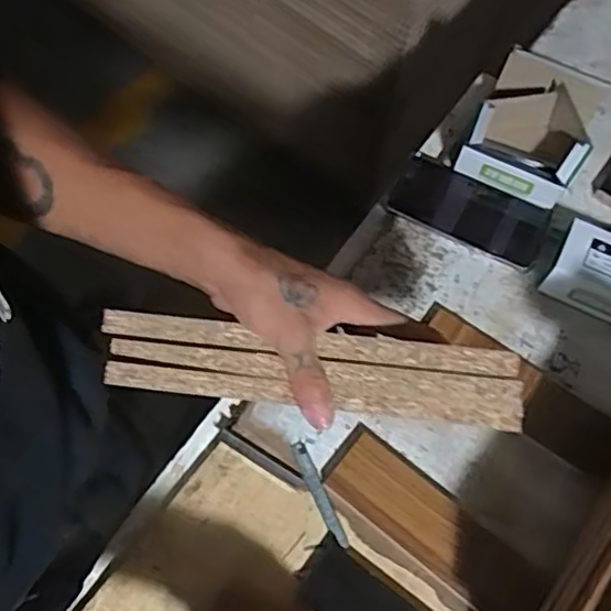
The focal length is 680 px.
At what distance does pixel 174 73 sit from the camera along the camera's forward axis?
1.70 m

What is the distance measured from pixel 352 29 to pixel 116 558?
924 mm

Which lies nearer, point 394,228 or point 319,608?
point 319,608

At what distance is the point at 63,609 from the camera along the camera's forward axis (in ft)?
1.81

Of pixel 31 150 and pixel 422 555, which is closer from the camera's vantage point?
pixel 31 150

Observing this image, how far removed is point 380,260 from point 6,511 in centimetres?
45.5

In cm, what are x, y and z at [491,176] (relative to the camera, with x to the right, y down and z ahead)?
(19.4, -13.4, 73.0)

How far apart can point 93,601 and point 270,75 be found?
108.9 centimetres

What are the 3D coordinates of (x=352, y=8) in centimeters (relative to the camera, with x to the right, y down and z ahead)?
(7.6, -48.1, 113.8)

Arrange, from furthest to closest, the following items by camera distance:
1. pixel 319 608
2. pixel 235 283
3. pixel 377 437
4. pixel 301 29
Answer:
pixel 301 29 > pixel 377 437 > pixel 319 608 > pixel 235 283

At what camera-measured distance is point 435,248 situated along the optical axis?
719 millimetres

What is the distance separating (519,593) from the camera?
56.0cm

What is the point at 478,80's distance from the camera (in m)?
0.83

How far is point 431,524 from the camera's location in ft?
1.94

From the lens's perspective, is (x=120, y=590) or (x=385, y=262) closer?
(x=120, y=590)

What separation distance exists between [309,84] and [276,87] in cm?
9.8

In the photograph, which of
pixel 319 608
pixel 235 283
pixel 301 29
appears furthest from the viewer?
pixel 301 29

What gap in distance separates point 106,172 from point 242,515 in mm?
335

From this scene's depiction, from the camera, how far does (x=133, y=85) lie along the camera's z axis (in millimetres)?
1754

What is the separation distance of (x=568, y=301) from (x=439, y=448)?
0.20 meters

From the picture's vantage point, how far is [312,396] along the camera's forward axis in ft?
1.40

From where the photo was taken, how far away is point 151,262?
17.95 inches

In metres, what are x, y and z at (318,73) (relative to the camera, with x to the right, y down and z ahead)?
(0.024, -0.432, 1.300)
